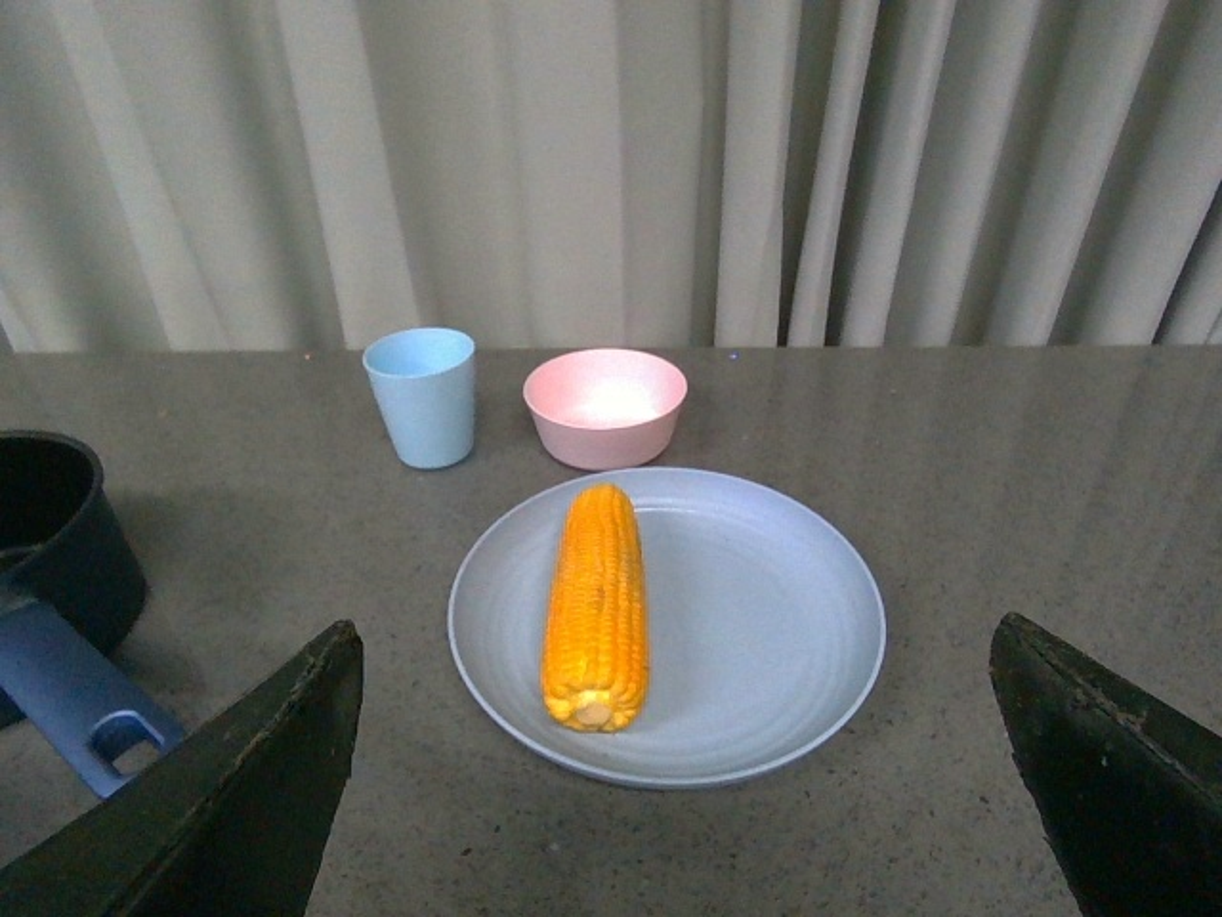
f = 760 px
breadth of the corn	1.9 inches
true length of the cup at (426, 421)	3.9 inches
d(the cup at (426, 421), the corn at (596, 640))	9.2 inches
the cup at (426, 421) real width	2.5 inches
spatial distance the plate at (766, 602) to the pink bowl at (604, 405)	9.2 inches
